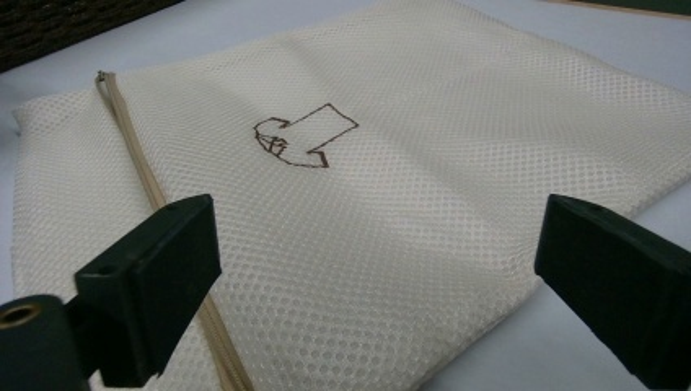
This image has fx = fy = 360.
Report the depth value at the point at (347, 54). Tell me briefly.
Somewhere near 29.3 cm.

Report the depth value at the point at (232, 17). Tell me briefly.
Somewhere near 37.2 cm.

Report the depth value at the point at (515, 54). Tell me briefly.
Somewhere near 27.5 cm.

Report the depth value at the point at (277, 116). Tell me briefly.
Somewhere near 23.8 cm.

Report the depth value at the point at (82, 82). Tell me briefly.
Somewhere near 29.7 cm.

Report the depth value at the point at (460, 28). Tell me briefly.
Somewhere near 30.7 cm.

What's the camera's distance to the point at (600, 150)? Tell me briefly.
It's about 20.4 cm away.

